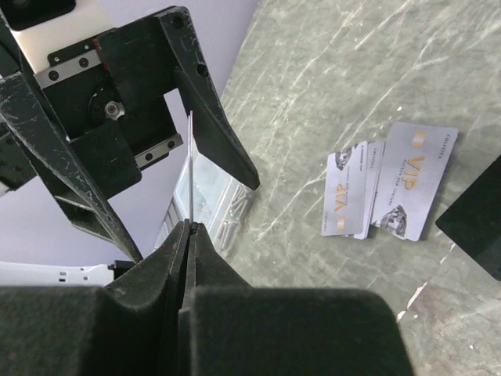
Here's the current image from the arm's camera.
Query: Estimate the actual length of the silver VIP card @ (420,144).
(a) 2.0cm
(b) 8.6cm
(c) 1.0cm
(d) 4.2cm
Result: b
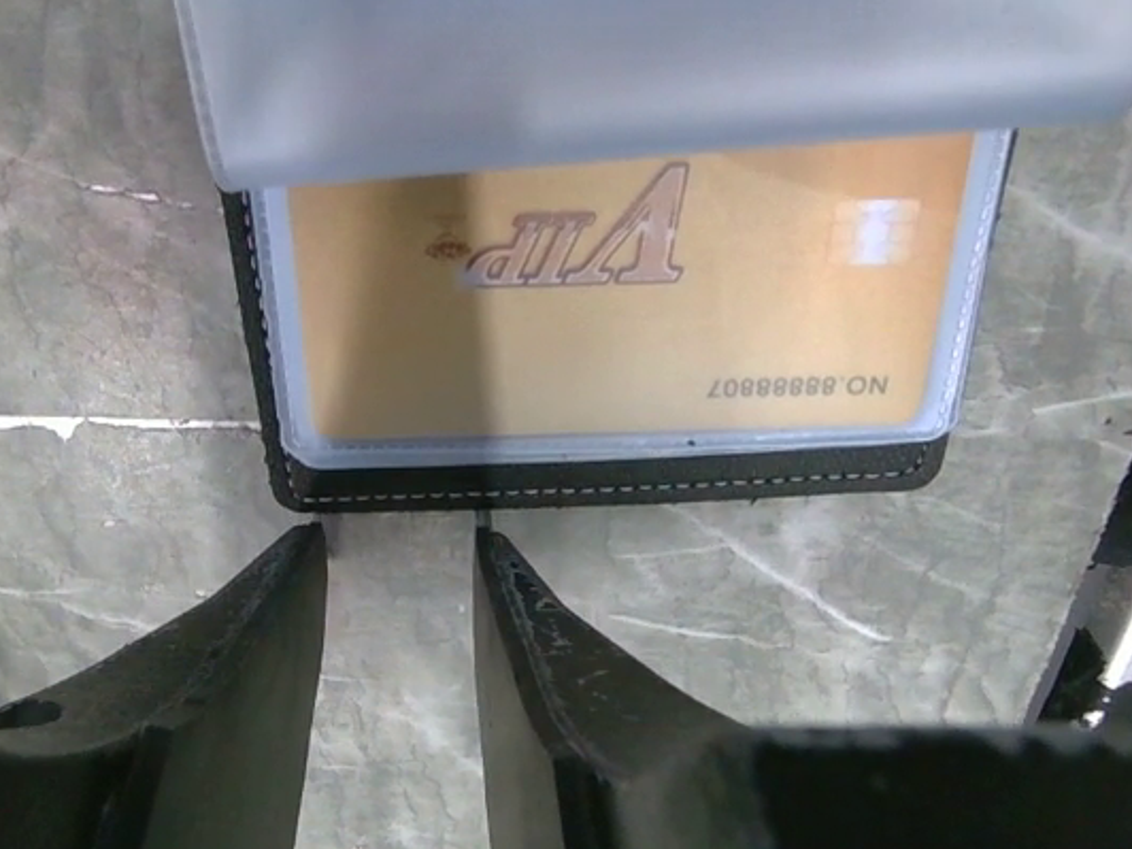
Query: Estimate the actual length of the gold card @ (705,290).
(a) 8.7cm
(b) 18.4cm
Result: a
